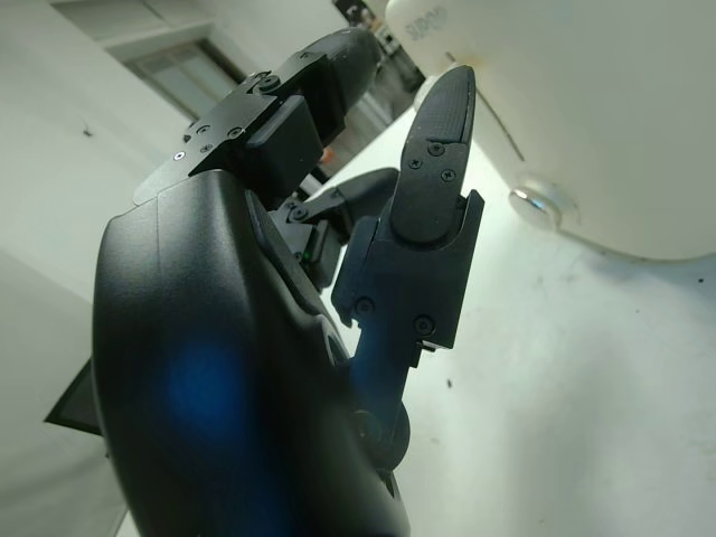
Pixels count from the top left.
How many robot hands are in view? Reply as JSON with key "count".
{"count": 1}

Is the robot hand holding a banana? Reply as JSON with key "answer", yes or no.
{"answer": "no"}

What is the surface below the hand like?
It is a smooth white surface with a few dark specks.

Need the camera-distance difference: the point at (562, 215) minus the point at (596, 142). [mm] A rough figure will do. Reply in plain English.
The distance from the camera to the point at (562, 215) minus the distance to the point at (596, 142) comes out to 39 mm.

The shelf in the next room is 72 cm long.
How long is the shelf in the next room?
The shelf in the next room is 72 cm long.

